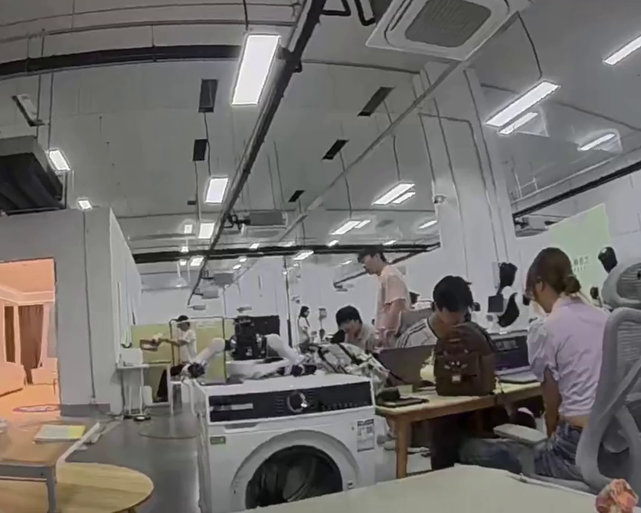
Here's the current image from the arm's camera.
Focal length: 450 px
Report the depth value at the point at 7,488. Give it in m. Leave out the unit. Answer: 1.294
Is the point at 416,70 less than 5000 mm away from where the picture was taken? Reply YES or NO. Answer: NO.
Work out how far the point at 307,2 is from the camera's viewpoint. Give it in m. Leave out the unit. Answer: 3.555
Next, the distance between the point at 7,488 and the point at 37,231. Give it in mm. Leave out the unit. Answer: 5147
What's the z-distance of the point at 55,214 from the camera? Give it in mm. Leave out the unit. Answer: 5578
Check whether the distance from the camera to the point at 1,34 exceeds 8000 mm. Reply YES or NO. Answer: NO.
